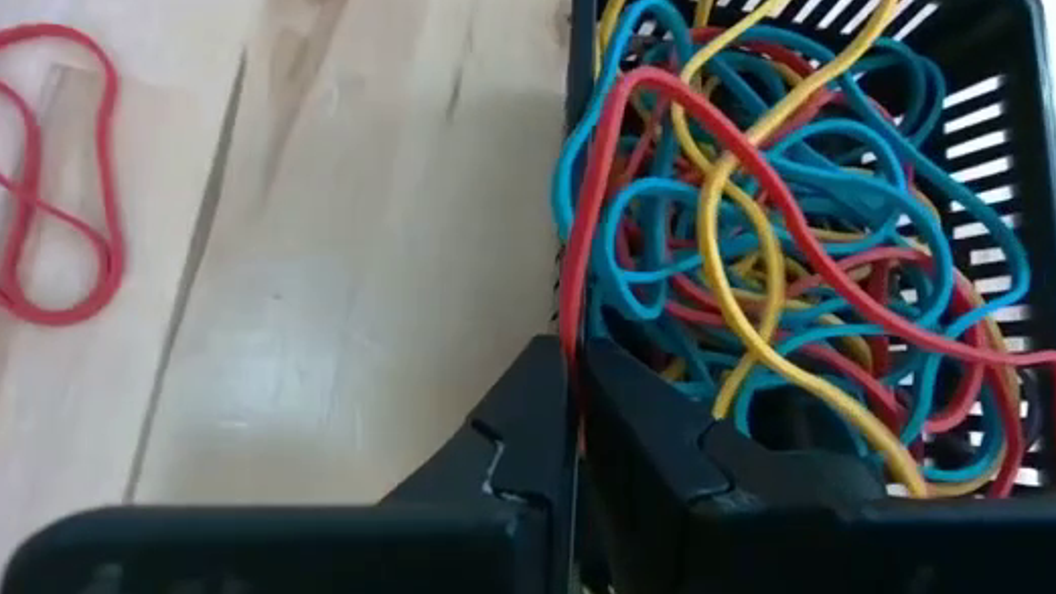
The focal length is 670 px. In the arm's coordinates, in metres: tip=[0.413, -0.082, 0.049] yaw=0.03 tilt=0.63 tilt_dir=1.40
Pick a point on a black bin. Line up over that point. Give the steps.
Black bin: at (969, 13)
Going straight down, the gripper lands at: (534, 392)
Gap right in the picture ≈ 0.095 m
Gap up in the picture ≈ 0.085 m
Picture right, in the arm's axes = (cos(yaw), sin(yaw)) = (cos(0.03), sin(0.03)) = (1.000, 0.030)
Picture up, in the arm's axes = (-sin(yaw), cos(yaw)) = (-0.030, 1.000)
Move = gap right × picture right + gap up × picture up = 0.095 × (1.000, 0.030) + 0.085 × (-0.030, 1.000) = (0.092, 0.088) m
Goal = tip + move = (0.413, -0.082) + (0.092, 0.088) = (0.505, 0.006) m
Length of the move = √(0.092² + 0.088²) = 0.127 m
Lined up already (within 0.02 m)? 0.127 ≥ 0.02, so no
